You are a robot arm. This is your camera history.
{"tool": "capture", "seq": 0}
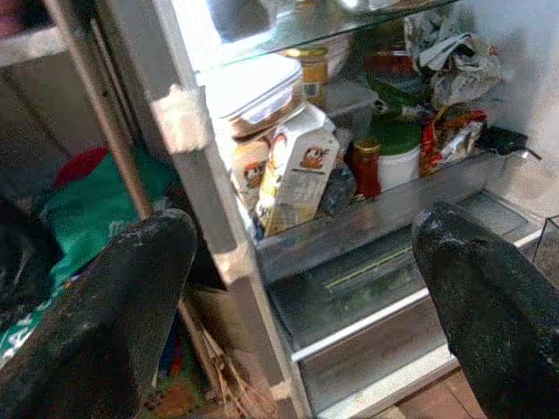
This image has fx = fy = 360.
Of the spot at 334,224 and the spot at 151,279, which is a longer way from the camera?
spot at 334,224
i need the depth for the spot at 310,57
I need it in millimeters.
510
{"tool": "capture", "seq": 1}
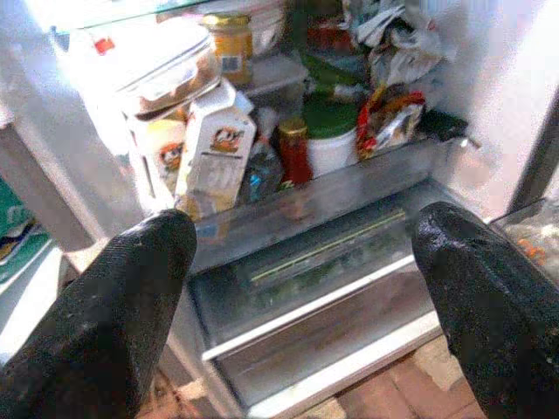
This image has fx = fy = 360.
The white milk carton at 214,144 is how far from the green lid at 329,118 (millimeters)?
176
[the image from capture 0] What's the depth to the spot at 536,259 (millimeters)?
538
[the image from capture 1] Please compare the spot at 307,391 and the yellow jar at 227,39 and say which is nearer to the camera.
yellow jar at 227,39
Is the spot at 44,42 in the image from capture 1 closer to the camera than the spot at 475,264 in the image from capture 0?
no
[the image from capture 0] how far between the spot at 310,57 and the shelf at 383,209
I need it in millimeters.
264
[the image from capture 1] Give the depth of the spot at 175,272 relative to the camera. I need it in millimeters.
89
